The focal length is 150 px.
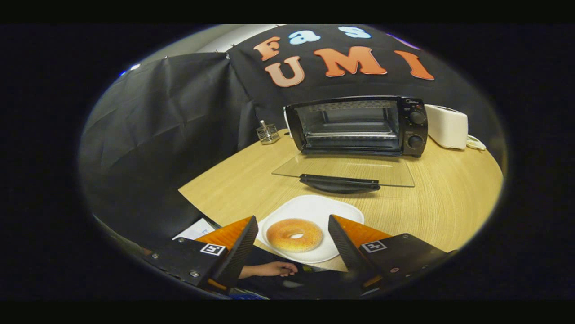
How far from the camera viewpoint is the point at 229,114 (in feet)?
3.043

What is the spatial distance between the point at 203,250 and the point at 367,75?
956 millimetres

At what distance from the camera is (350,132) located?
358 millimetres

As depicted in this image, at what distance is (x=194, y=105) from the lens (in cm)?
65.7

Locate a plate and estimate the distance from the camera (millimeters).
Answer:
(314, 209), 252 millimeters

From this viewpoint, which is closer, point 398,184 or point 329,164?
point 398,184

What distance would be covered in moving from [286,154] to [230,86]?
0.849 metres

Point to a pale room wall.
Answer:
(224, 42)

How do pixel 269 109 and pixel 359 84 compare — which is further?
pixel 269 109

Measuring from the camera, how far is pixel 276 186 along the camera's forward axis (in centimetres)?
36.4

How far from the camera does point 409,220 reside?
16.5 cm

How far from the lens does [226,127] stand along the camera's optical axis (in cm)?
92.1

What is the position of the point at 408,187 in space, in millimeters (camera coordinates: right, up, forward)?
(233, -45, 222)

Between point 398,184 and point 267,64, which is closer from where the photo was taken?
point 398,184

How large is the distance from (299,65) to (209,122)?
0.699 metres

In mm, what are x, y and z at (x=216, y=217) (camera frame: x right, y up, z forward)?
(-187, -140, 313)

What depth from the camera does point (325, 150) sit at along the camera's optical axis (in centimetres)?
39.5

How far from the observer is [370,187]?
0.212 m

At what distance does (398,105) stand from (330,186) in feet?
0.796
